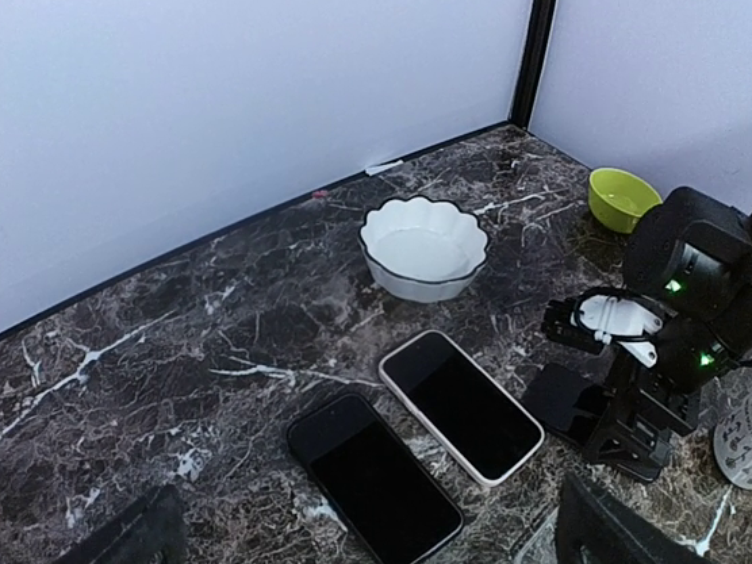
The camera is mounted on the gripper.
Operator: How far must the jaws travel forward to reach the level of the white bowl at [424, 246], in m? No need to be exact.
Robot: 0.42 m
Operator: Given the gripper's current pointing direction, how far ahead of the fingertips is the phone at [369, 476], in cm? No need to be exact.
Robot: 18 cm
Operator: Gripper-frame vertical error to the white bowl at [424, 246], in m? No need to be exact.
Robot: down 0.10 m
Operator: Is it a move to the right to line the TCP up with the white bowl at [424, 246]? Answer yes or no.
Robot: yes
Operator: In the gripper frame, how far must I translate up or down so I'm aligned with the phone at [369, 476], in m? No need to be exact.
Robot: down 0.20 m
